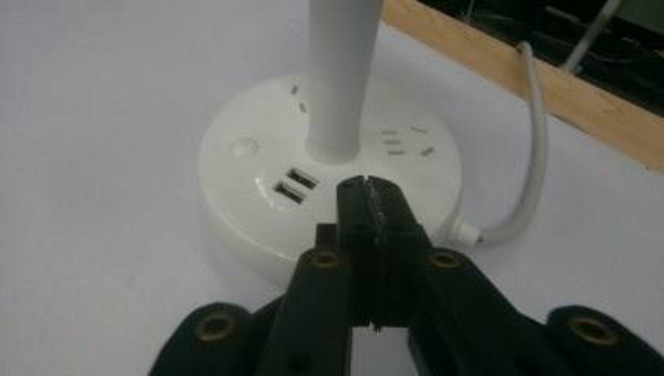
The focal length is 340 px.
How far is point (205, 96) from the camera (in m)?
0.21
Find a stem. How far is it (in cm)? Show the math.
Pixel: (340, 71)
Edges: (309, 80), (367, 82)
Span in the image = √((367 − 309)² + (82 − 80)²) = 58 px
True span ≈ 2.0 cm
Distance from the camera = focal length × true span / span in the image = 340 × 2.0 / 58 = 11.7 cm
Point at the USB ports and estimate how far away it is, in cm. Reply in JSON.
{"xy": [290, 191], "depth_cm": 13.5}
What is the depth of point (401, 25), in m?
0.32
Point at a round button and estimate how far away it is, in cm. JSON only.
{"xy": [245, 146], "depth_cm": 14.9}
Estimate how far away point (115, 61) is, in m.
0.23
